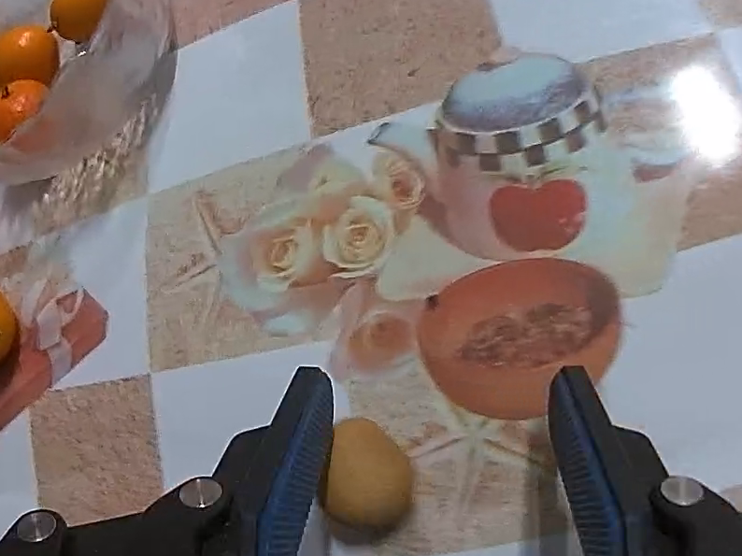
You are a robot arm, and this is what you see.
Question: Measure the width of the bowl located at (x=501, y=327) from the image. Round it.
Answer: 2 inches

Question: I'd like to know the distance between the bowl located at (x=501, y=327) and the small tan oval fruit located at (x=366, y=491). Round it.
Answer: Somewhere around 2 inches.

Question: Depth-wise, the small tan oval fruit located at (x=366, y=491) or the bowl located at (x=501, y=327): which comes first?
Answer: the small tan oval fruit

